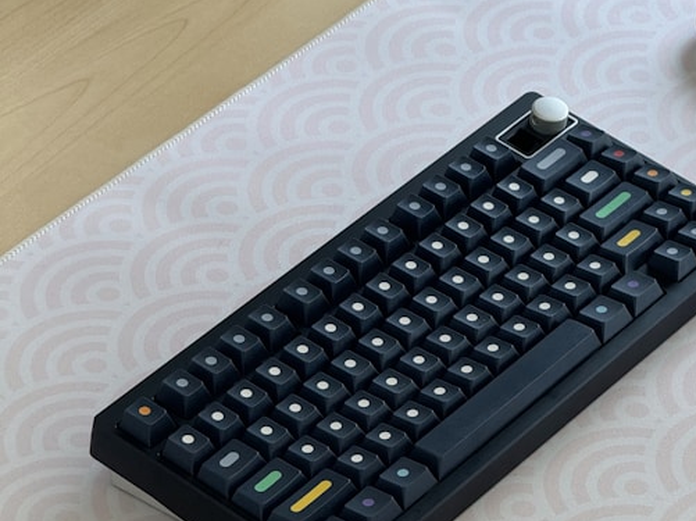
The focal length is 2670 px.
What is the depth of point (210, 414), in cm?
119.9
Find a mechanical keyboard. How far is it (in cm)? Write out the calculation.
Location: (424, 349)
Endpoints: (174, 510), (691, 182)
Size in pixels = √((691 - 174)² + (510 - 182)²) = 612 px
Real size ≈ 28.3 cm
Depth = focal length × real size / size in pixels = 2670 × 28.3 / 612 = 123.5 cm
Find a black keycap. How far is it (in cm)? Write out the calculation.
Location: (504, 398)
Endpoints: (424, 463), (591, 328)
Size in pixels = √((591 - 424)² + (463 - 328)²) = 215 px
Real size ≈ 9.8 cm
Depth = focal length × real size / size in pixels = 2670 × 9.8 / 215 = 121.7 cm
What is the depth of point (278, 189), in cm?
136.1
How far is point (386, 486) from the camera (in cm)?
117.4
